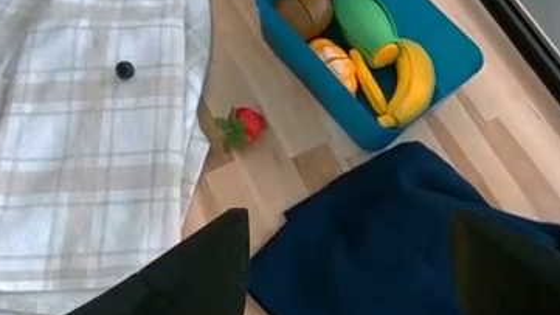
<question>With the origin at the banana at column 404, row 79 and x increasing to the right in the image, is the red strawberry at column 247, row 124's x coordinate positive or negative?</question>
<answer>negative</answer>
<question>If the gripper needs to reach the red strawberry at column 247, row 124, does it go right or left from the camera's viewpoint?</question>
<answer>left</answer>
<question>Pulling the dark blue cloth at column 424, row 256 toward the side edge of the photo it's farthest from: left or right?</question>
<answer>left</answer>
